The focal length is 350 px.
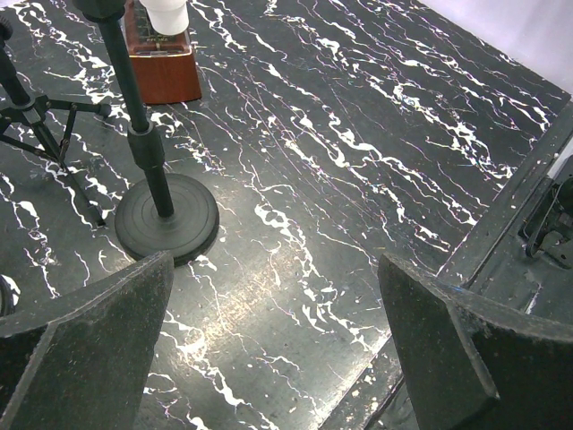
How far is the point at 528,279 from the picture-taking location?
0.416 m

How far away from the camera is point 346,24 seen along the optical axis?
614 mm

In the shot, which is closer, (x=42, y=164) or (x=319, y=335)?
(x=319, y=335)

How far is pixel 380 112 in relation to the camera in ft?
1.696

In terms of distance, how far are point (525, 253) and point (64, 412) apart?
505 mm

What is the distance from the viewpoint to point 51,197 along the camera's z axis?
1.256 feet

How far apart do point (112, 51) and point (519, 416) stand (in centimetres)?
23.8

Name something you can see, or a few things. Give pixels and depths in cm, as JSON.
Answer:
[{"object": "metronome", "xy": [164, 70], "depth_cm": 43.3}]

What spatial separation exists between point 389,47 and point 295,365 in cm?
53.8

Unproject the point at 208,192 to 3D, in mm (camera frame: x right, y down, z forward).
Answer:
(-81, -29, 396)

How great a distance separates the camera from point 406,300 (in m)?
0.119

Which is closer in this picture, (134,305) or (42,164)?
(134,305)

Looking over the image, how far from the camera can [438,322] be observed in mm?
96

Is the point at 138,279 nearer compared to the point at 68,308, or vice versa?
the point at 68,308

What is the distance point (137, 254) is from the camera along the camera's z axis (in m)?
0.355

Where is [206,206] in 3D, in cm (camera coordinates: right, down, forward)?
(-8.0, -1.3, 38.4)

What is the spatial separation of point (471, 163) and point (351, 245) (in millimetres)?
235

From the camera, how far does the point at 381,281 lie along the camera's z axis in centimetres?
14.6
